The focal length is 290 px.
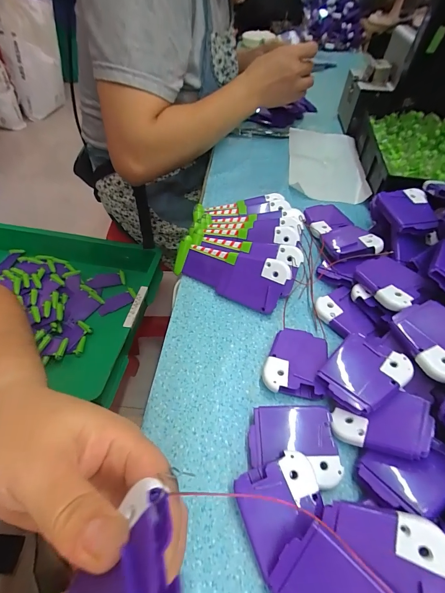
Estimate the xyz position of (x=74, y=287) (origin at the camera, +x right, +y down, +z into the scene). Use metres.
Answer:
(-0.345, -0.022, 0.680)

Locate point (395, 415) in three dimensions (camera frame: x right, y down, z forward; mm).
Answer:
(126, 87, 212)

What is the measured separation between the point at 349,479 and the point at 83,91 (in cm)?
67.6

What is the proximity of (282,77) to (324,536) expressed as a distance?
564 millimetres

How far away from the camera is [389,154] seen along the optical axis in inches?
16.57

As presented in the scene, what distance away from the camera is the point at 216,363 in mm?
261

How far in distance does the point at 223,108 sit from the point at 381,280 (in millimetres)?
372

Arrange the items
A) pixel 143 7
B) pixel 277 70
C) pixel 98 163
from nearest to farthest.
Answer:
pixel 143 7, pixel 277 70, pixel 98 163

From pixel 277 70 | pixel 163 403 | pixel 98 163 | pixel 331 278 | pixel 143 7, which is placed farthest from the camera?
pixel 98 163

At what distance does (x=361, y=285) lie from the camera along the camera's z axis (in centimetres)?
28.9

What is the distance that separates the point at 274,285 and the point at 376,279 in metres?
0.095

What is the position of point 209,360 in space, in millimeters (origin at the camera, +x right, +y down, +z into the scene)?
(-11, 57, 262)

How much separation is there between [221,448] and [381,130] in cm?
54.1

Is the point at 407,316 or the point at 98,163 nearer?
the point at 407,316

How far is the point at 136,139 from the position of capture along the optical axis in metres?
0.399

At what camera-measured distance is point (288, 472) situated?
18.8cm

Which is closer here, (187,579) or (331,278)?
(187,579)

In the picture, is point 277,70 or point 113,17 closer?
point 113,17

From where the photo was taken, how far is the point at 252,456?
205 mm

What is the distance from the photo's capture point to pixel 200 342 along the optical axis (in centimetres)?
27.3

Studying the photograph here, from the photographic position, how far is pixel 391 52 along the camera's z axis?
1.818 feet

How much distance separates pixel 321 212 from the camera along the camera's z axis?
39.0 cm

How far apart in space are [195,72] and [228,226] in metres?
0.309
